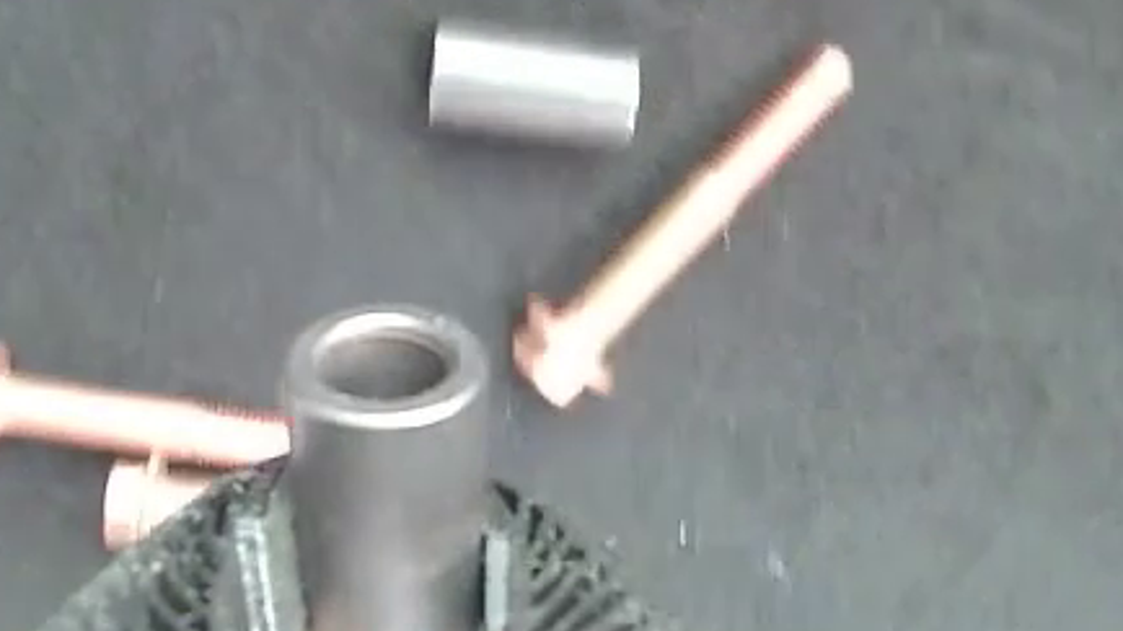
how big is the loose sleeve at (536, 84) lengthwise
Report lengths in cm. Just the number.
3.6
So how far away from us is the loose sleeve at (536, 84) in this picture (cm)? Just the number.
20.0
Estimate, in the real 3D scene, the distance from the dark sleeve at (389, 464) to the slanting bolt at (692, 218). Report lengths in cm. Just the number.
12.0
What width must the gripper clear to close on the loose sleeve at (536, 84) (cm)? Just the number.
1.7
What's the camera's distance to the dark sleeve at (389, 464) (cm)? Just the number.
10.5
